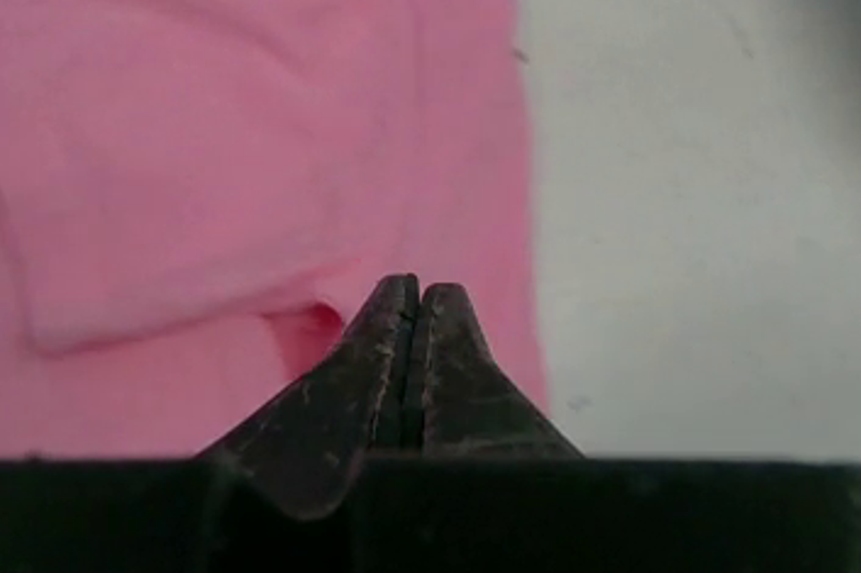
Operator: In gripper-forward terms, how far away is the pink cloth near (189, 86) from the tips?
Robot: 16.4 centimetres forward.
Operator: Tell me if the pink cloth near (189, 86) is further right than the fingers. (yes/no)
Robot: No.
